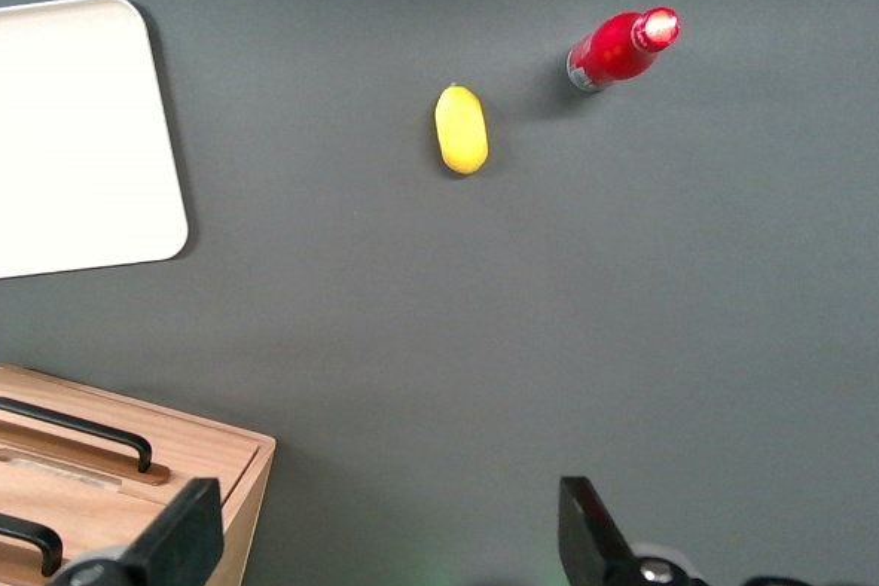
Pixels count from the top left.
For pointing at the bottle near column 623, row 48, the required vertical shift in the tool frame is up.
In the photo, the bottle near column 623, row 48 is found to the right of the gripper.
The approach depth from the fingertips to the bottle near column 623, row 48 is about 30.3 cm.
